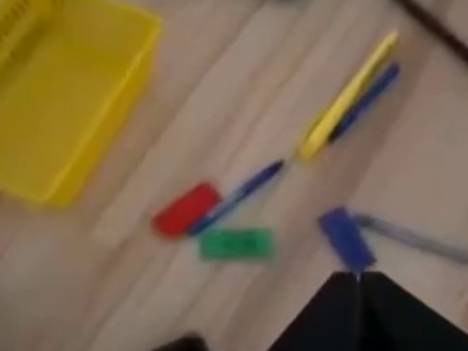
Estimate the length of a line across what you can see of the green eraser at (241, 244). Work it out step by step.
Actual span ≈ 4.9 cm
Opposite edges: (200, 244), (272, 244)
Span in pixels = 272 − 200 = 72 px
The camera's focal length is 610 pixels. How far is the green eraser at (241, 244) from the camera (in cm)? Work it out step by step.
Depth = focal length × actual span ÷ span in pixels = 610 × 4.9 ÷ 72 = 41.5 cm
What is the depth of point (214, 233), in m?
0.421
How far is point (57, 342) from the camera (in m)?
0.391
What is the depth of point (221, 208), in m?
0.429
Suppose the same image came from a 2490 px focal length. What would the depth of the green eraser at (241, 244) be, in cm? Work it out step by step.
Depth = focal length × actual span ÷ span in pixels = 2490 × 4.9 ÷ 72 = 169.5 cm
